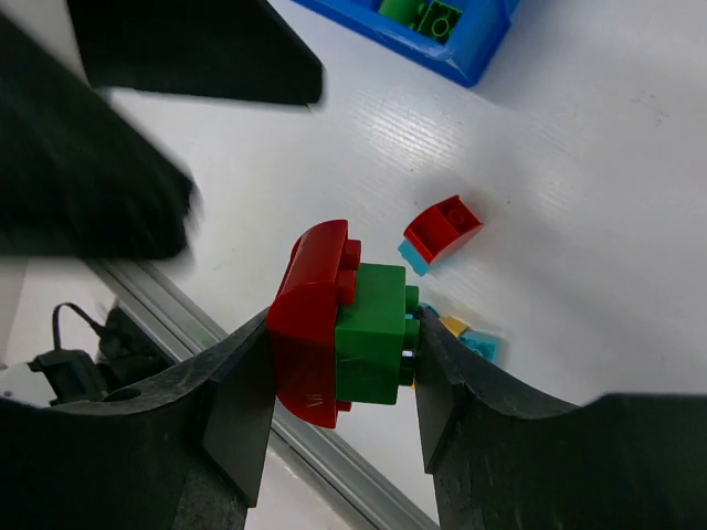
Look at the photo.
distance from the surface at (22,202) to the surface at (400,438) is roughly 0.401 meters
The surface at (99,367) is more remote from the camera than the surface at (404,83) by 0.113 meters.
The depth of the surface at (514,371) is 0.356 meters.
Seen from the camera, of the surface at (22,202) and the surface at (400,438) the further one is the surface at (400,438).
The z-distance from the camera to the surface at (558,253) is 0.334 meters.
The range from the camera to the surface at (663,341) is 0.308 meters.
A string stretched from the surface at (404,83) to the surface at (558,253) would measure 0.194 meters.
